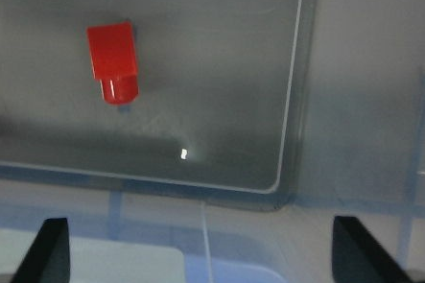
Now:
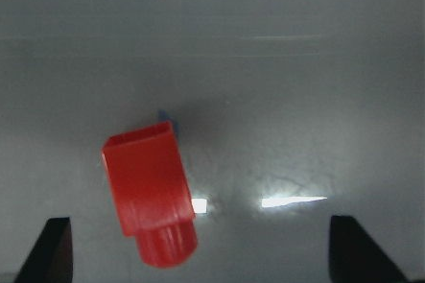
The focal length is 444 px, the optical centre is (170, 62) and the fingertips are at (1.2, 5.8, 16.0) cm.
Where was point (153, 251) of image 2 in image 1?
[111, 91]
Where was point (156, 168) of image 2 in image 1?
[118, 42]
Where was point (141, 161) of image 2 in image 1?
[109, 37]
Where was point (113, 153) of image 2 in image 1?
[93, 31]
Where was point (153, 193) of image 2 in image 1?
[114, 56]
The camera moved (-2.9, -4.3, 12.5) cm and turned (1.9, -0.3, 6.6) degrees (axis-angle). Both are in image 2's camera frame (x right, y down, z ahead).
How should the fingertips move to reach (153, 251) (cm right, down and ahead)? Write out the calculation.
Same point in image 1: (111, 91)
Lens distortion: small
With the camera's turn undone = (111, 91) rotated by (-1.9, 0.3, -6.6) degrees = (118, 112)
Disparity in y = 112 - 251 = -139 px
Pixels from centre = 112 - 62 = 50 px
Depth = (focal length * move down - pixels from centre * move ahead) / disparity = (444 * (-4.3) - 50 * 12.5) / (-139) = (-1909.2 - 625) / (-139) = -2534.2 / (-139) = 18.2 cm
Right of the camera = (x - centre x) * depth / focal length = (153 - 170) * 18.2 / 444 = -0.7 cm
Down from the camera = (y - centre y) * depth / focal length = (251 - 62) * 18.2 / 444 = 7.7 cm
Offset = (right, down, depth) - fingertips = (-0.7, 7.7, 18.2) - (1.2, 5.8, 16.0) = (-1.9, 1.9, 2.2) cm
Between the fingers? no
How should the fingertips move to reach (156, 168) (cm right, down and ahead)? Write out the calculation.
Same point in image 1: (118, 42)
Lens distortion: small
With the camera's turn undone = (118, 42) rotated by (-1.9, 0.3, -6.6) degrees = (119, 63)
Disparity in y = 63 - 168 = -105 px
Pixels from centre = 63 - 62 = 1 px
Depth = (focal length * move down - pixels from centre * move ahead) / disparity = (444 * (-4.3) - 1 * 12.5) / (-105) = (-1909.2 - 12.5) / (-105) = -1921.7 / (-105) = 18.3 cm
Right of the camera = (x - centre x) * depth / focal length = (156 - 170) * 18.3 / 444 = -0.6 cm
Down from the camera = (y - centre y) * depth / focal length = (168 - 62) * 18.3 / 444 = 4.4 cm
Offset = (right, down, depth) - fingertips = (-0.6, 4.4, 18.3) - (1.2, 5.8, 16.0) = (-1.8, -1.4, 2.3) cm
Between the fingers? no
